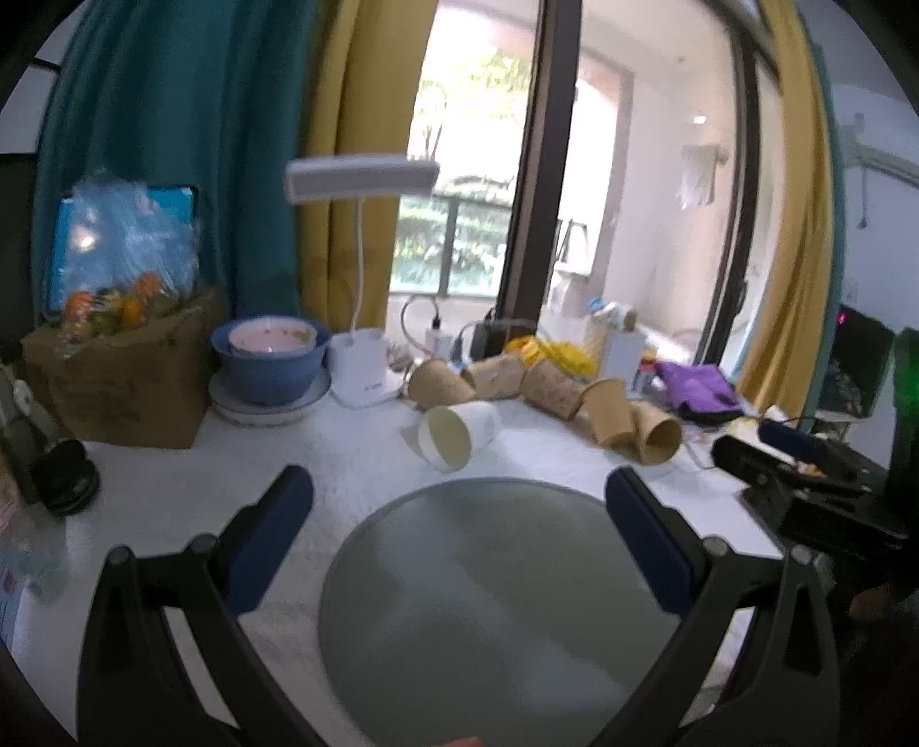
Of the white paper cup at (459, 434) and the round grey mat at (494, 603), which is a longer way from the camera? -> the white paper cup
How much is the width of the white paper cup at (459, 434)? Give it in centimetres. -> around 6.6 centimetres
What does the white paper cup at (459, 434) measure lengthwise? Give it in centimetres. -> around 9.5 centimetres
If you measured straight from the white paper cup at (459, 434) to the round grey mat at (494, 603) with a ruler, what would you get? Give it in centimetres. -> around 17.6 centimetres
